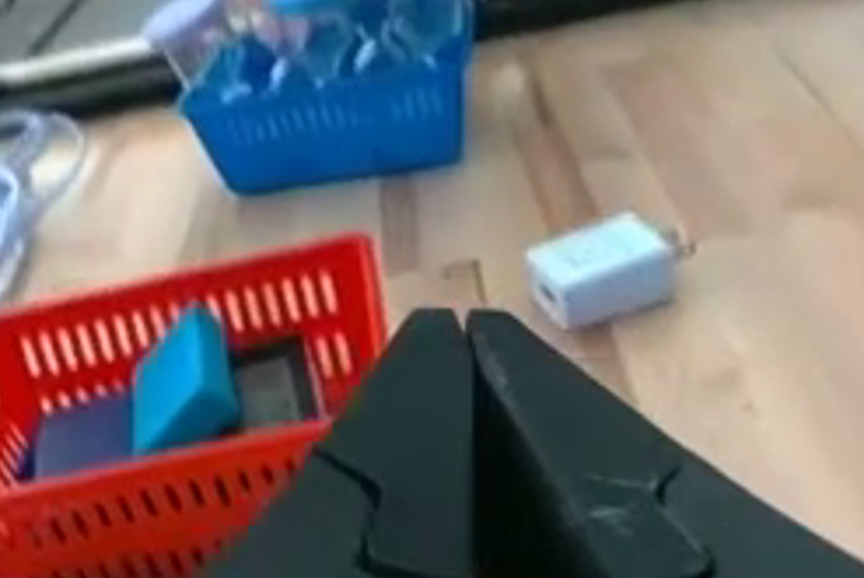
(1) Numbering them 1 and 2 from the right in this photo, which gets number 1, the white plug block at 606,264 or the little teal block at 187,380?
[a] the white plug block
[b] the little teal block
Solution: [a] the white plug block
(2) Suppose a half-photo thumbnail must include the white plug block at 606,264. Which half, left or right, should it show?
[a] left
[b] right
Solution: [b] right
